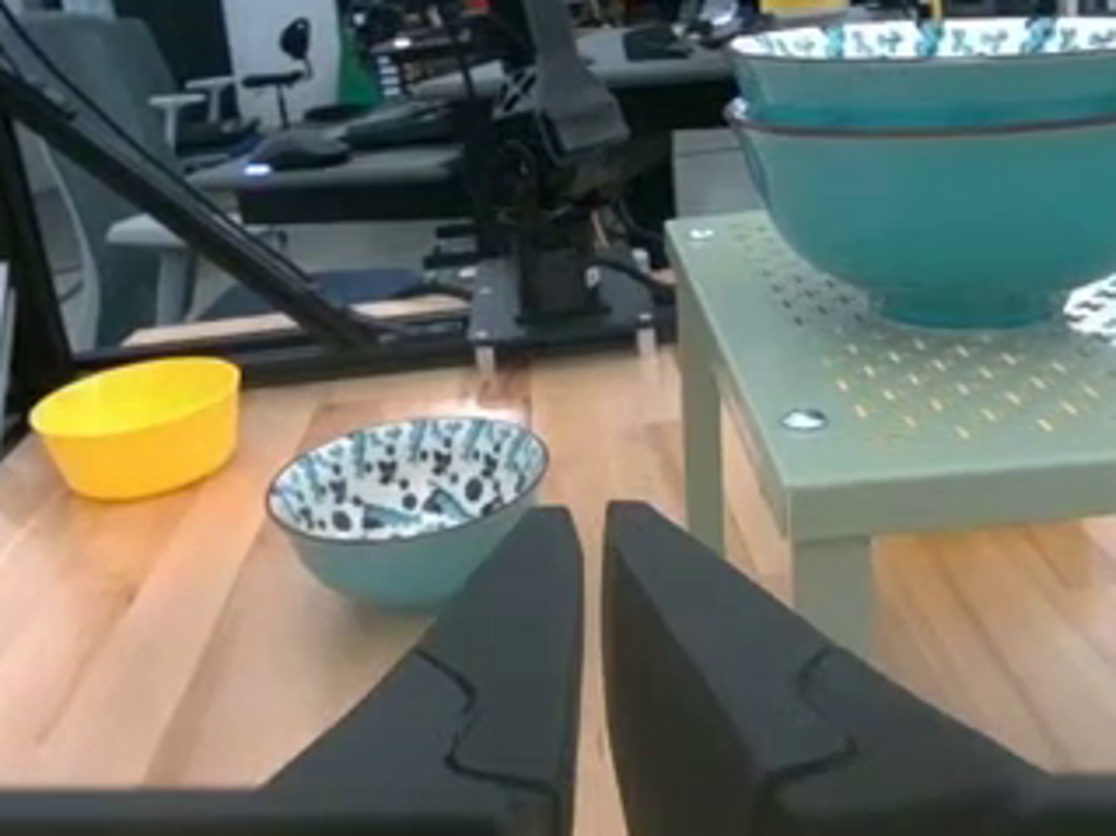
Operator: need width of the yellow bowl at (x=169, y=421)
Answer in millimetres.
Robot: 103
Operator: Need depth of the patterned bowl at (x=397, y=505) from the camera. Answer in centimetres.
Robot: 52.2
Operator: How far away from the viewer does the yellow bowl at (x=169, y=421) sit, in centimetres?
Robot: 61.6
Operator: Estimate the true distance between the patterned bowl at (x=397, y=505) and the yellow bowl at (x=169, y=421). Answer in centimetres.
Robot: 16.4
